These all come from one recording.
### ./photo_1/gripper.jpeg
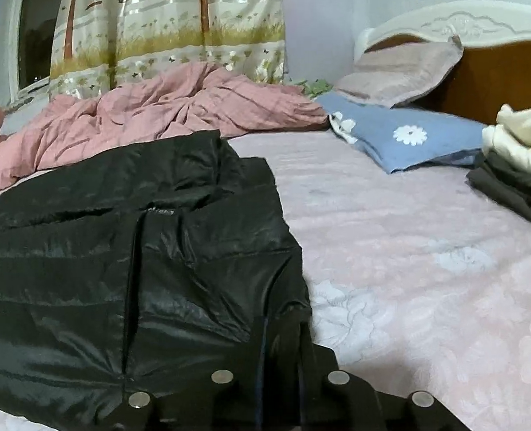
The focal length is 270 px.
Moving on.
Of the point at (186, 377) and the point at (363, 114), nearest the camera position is the point at (186, 377).
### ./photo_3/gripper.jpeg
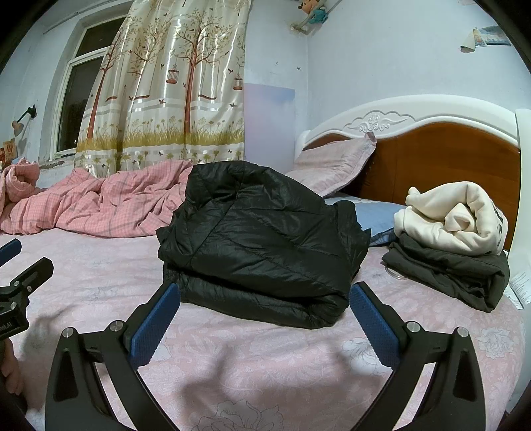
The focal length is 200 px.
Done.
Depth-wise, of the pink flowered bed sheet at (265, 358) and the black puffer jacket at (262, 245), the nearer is the pink flowered bed sheet.
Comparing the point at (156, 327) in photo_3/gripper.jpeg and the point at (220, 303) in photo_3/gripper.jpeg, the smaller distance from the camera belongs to the point at (156, 327) in photo_3/gripper.jpeg.
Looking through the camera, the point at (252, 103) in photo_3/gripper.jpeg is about 1.251 m away.
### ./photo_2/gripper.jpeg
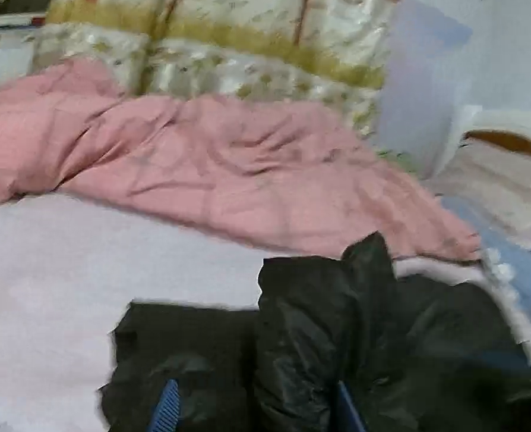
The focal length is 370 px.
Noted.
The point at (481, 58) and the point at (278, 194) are 1.453 m apart.
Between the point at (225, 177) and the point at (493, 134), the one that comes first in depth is the point at (225, 177).
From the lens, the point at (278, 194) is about 0.586 m away.
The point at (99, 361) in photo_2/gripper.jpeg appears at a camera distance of 0.254 m.
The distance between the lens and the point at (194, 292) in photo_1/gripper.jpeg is 0.157 m.
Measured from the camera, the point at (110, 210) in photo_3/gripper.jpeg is 0.523 m away.
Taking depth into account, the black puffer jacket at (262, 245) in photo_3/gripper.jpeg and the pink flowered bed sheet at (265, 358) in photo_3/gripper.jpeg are 0.126 m apart.
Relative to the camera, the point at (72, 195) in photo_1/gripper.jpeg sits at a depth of 0.284 m.
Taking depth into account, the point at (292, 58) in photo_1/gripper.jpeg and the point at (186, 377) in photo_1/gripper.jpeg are 1.453 m apart.
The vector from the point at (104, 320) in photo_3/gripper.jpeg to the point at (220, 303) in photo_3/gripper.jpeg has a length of 0.171 m.
